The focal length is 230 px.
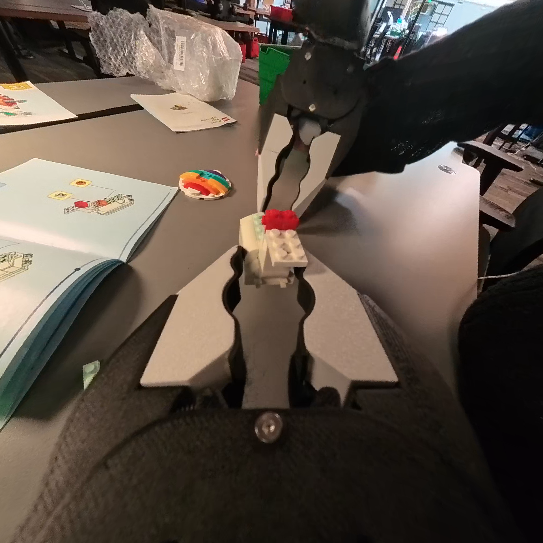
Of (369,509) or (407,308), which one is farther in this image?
(407,308)

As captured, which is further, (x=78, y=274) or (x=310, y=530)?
(x=78, y=274)

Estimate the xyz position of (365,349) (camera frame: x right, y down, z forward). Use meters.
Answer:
(0.030, 0.025, 0.072)

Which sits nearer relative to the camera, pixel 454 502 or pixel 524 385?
pixel 454 502

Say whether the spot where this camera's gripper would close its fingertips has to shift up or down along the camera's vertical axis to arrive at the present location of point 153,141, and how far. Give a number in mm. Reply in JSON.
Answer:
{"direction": "up", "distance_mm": 182}

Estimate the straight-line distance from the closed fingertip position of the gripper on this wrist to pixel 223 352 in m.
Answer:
0.092

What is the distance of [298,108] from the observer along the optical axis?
0.219 m

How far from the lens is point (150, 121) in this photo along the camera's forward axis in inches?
15.20

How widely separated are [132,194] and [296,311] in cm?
22.4

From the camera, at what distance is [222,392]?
0.482 ft

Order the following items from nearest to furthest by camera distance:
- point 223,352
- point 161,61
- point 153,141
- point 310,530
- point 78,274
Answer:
1. point 310,530
2. point 223,352
3. point 78,274
4. point 153,141
5. point 161,61

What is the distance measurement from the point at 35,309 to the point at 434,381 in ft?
0.639

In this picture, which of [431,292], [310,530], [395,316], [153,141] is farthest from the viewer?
[153,141]

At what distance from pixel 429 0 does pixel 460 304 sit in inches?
255.04

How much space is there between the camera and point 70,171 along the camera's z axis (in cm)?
26.6

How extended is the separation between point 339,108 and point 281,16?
4711 mm

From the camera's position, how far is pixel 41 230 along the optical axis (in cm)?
20.0

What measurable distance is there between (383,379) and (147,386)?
2.56 inches

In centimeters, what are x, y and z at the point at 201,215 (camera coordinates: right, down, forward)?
(-7.8, -6.3, 25.4)

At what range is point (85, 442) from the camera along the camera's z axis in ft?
0.166

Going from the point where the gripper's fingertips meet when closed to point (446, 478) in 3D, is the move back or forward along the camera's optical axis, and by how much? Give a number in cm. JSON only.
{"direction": "back", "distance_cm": 10.9}

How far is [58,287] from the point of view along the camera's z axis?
143mm

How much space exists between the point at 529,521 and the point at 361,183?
0.369 meters

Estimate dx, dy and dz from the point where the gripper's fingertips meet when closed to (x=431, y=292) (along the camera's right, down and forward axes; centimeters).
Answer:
(16.6, 3.7, 8.4)

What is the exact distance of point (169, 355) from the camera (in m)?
0.069

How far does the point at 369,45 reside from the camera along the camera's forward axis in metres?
3.815

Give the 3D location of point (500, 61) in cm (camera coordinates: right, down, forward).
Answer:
(21.1, -19.3, 20.9)
